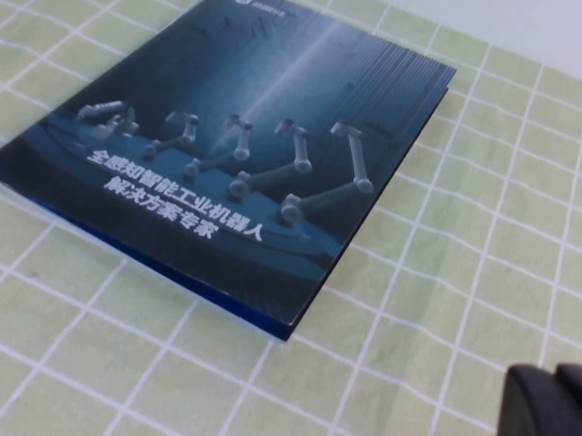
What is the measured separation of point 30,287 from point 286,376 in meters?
0.140

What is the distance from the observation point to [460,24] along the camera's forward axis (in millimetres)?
580

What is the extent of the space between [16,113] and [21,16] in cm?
9.5

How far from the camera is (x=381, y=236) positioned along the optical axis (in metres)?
0.415

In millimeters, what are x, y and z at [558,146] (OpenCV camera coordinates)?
(206, -55, 512)

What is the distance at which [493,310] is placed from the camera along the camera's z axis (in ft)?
1.299

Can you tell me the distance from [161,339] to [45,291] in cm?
6.5

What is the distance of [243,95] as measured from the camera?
0.457 m

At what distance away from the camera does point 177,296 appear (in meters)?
0.355

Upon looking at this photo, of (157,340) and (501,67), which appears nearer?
(157,340)

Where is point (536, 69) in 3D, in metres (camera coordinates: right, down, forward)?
(0.210, -0.127, 0.570)

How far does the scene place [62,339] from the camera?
32.6 cm

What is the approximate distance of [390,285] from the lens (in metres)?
0.391

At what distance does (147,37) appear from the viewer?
0.485 m

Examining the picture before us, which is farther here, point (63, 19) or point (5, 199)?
point (63, 19)

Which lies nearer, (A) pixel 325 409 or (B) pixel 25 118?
(A) pixel 325 409

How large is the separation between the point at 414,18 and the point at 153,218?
0.327 metres
